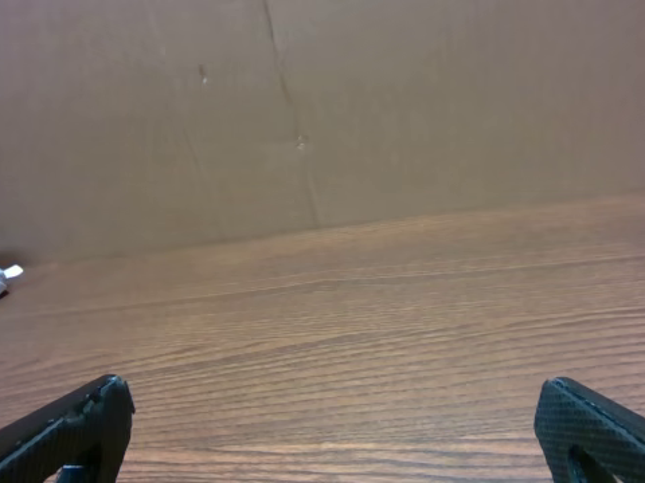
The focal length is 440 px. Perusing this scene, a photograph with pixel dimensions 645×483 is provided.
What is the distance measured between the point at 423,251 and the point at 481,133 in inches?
6.89

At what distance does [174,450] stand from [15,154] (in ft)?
1.78

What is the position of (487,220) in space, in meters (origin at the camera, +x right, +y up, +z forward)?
(0.219, 0.028, 0.574)

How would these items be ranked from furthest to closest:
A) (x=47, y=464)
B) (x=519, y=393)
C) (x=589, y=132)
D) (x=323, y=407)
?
(x=589, y=132) → (x=323, y=407) → (x=519, y=393) → (x=47, y=464)

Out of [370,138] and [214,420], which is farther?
[370,138]

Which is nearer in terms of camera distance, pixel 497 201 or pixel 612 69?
pixel 612 69

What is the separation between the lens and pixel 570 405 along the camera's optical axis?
8.2 centimetres

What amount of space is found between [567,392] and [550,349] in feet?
0.98

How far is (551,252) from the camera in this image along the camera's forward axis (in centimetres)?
47.2

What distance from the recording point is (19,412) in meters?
0.40

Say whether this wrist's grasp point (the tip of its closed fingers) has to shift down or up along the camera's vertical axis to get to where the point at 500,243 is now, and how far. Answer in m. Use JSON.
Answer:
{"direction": "up", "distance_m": 0.032}

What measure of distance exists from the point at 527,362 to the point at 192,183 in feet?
1.62

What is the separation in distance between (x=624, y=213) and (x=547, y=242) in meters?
0.12

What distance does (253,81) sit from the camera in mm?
558

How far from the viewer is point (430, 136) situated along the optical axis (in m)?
0.57

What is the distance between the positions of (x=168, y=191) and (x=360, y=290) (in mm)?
341

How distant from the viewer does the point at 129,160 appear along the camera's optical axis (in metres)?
0.63

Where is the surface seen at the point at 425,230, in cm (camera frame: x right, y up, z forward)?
(13.9, 1.5, 58.5)

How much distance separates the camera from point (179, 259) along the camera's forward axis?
653 mm

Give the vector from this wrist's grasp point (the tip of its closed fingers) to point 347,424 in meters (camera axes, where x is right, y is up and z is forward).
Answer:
(0.016, -0.100, 0.225)

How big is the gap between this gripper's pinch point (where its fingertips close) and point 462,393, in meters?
0.26

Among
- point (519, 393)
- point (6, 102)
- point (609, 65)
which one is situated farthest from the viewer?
point (6, 102)

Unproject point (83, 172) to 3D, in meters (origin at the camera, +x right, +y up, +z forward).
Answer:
(-0.350, 0.102, 0.646)

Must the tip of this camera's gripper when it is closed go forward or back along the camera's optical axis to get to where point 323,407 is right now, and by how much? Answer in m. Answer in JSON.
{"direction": "forward", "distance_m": 0.245}

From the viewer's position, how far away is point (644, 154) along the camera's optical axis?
0.55 meters

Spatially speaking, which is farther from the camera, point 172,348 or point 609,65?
point 609,65

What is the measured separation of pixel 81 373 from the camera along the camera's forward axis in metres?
0.44
